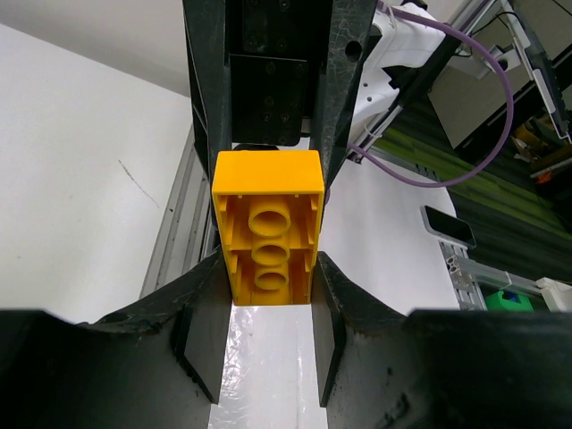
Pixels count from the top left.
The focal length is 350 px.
sensor-to-yellow-orange lego distance = 99 millimetres
the yellow-orange lego width = 31 millimetres
